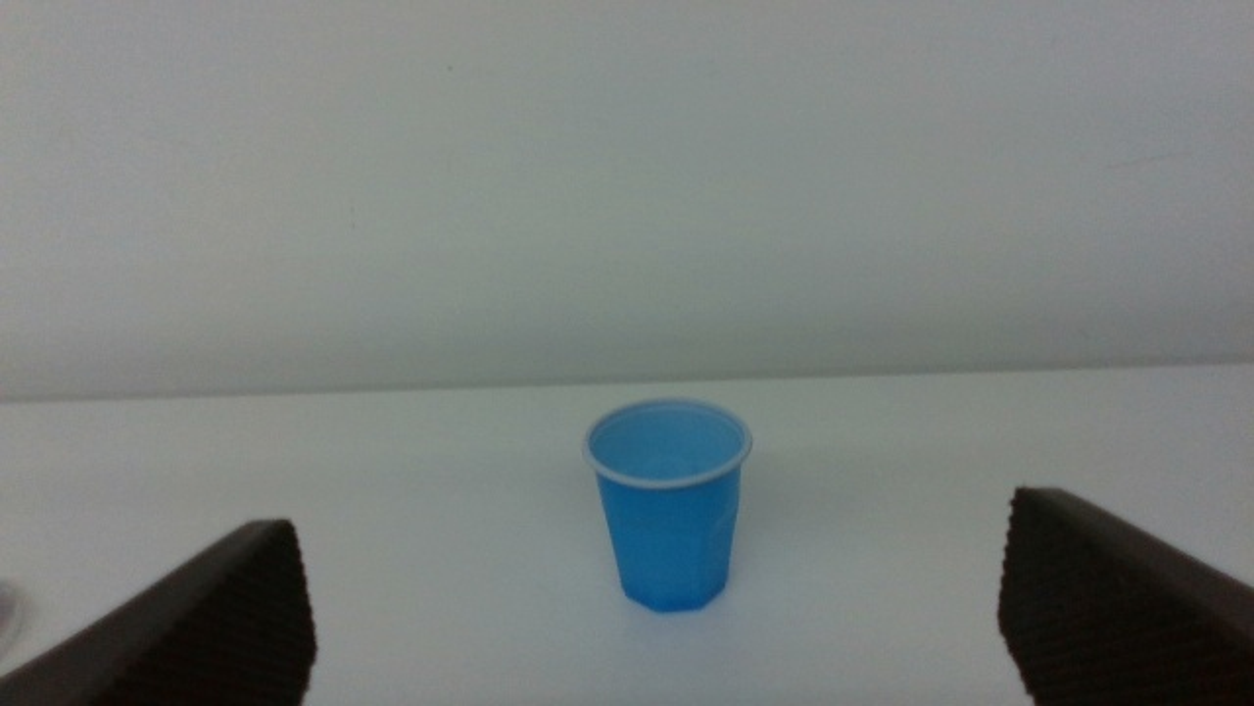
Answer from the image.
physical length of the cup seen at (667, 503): 8.9 cm
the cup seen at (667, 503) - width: 5.7 cm
